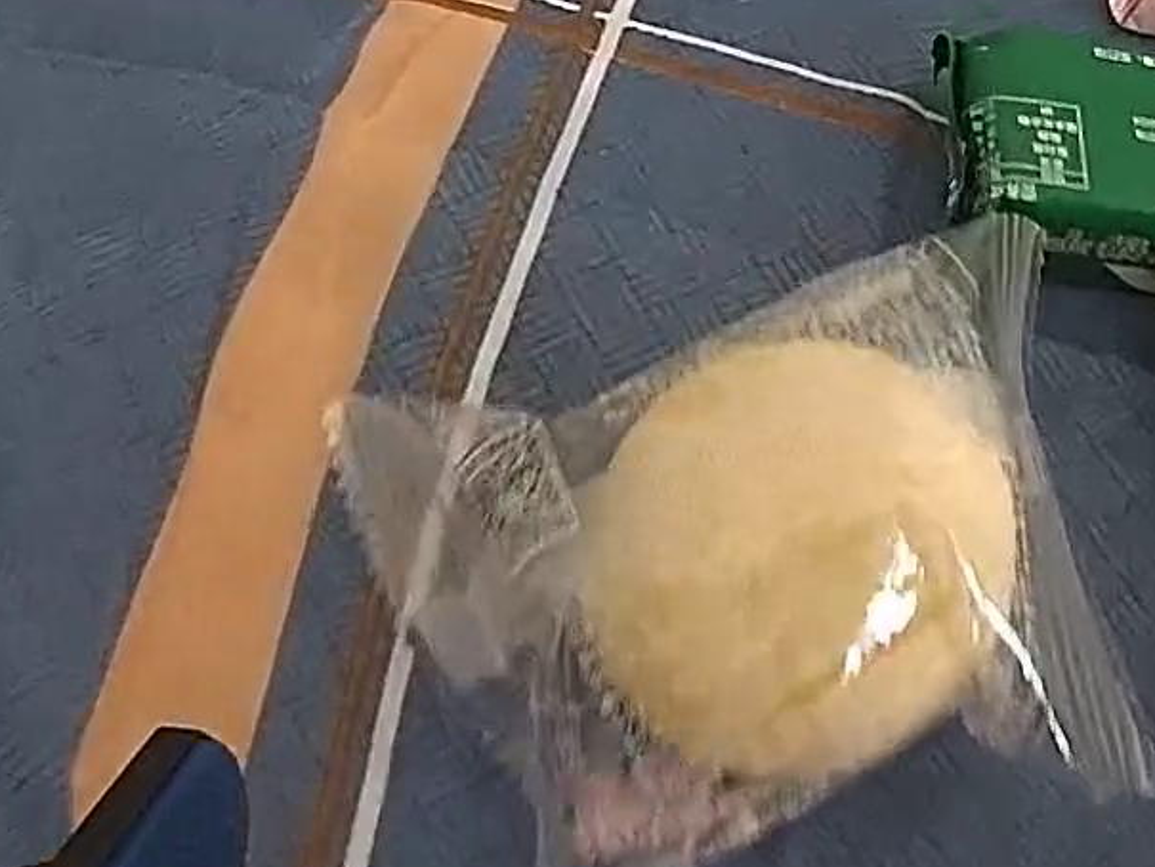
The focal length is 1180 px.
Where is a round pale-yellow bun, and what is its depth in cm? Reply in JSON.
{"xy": [789, 528], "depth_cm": 13.7}
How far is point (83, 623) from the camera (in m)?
0.163
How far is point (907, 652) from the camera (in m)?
0.138
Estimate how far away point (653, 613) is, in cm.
14.0
